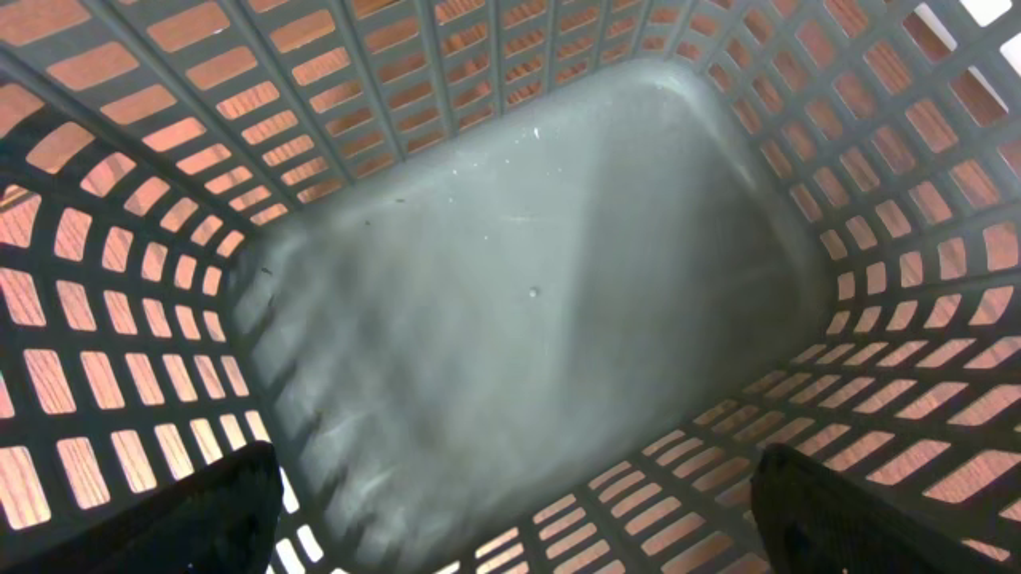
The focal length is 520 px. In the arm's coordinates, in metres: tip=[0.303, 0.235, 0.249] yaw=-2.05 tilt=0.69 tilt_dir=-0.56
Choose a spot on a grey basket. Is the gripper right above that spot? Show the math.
Grey basket: at (527, 303)
Spot straight below the gripper: (487, 428)
Gap right in the picture ≈ 0.024 m
Gap up in the picture ≈ 0.078 m
Picture right, in the arm's axes = (cos(yaw), sin(yaw)) = (cos(-2.05), sin(-2.05)) = (-0.461, -0.887)
Picture up, in the arm's axes = (-sin(yaw), cos(yaw)) = (0.887, -0.461)
Move = gap right × picture right + gap up × picture up = 0.024 × (-0.461, -0.887) + 0.078 × (0.887, -0.461) = (0.058, -0.057) m
New position = tip + move = (0.303, 0.235) + (0.058, -0.057) = (0.361, 0.178) m
Distance to move = √(0.058² + (-0.057)²) = 0.081 m
Lined up (within 0.02 m)? 0.081 ≥ 0.02, so no
